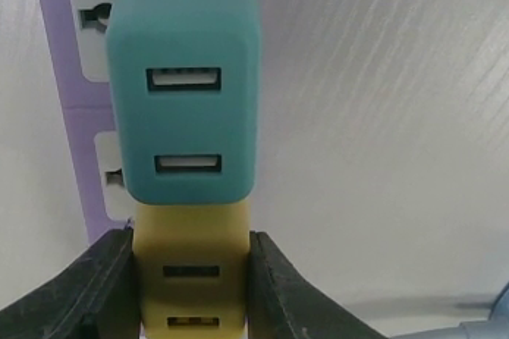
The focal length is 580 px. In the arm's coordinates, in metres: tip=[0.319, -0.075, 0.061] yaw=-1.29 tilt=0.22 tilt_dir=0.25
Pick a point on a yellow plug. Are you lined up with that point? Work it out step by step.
Yellow plug: pixel (189, 247)
Spot straight below the gripper: (192, 238)
Gap right in the picture: about 0.001 m
Gap up in the picture: about 0.016 m
Picture right, in the arm's axes = (cos(yaw), sin(yaw)) = (cos(-1.29), sin(-1.29)) = (0.277, -0.961)
Picture up, in the arm's axes = (-sin(yaw), cos(yaw)) = (0.961, 0.277)
Move = gap right * picture right + gap up * picture up = 0.001 * (0.277, -0.961) + 0.016 * (0.961, 0.277) = (0.016, 0.003) m
Target = tip + move = (0.319, -0.075) + (0.016, 0.003) = (0.335, -0.072) m
Length of the move = sqrt(0.016^2 + 0.003^2) = 0.016 m
Lined up (within 0.02 m)? 0.016 < 0.02, so yes
